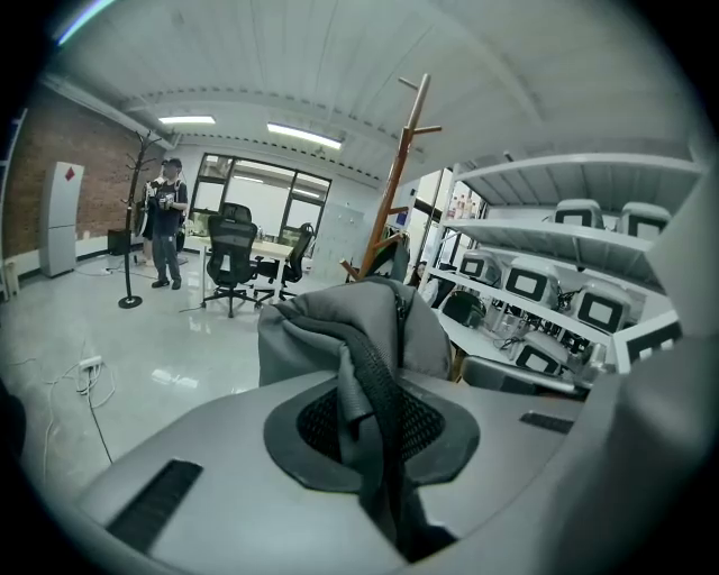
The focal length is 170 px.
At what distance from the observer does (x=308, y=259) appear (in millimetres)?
3761

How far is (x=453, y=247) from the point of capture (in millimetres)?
5160

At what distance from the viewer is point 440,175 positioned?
4466mm

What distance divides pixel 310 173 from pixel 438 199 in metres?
3.813

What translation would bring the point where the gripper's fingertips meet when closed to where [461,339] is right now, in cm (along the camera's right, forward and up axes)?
(61.2, 85.1, -28.8)

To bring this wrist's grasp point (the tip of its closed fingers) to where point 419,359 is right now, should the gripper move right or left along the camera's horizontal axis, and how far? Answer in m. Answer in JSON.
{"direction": "right", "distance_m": 0.029}

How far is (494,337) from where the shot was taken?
3.576 ft

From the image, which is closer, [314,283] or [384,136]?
[384,136]

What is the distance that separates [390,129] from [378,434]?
2970 millimetres

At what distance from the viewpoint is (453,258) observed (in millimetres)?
5344

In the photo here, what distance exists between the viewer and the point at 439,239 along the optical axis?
1280 millimetres

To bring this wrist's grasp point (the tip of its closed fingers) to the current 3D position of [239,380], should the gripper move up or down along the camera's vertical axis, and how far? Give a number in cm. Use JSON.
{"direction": "down", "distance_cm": 56.0}

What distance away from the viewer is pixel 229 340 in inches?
45.97

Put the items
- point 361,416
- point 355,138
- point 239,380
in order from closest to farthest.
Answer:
point 361,416 < point 239,380 < point 355,138

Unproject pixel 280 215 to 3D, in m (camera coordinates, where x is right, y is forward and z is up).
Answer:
(-1.997, 3.682, 1.714)

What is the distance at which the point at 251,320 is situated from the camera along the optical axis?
5.154ft

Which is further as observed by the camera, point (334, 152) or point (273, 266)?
point (334, 152)

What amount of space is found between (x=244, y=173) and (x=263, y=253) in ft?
10.839

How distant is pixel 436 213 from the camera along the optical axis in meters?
4.854

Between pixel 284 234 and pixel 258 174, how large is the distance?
63.06 inches

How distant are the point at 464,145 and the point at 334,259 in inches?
123.39

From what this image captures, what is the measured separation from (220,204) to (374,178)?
3782 mm

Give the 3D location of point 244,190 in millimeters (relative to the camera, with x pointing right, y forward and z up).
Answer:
(-2810, 3220, 2269)

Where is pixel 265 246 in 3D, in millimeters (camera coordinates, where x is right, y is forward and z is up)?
(-1142, 1804, 464)

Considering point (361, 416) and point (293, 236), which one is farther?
point (293, 236)

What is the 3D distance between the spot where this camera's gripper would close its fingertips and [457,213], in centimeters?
140.1

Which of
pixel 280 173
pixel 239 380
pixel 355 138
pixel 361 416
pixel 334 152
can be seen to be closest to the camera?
pixel 361 416
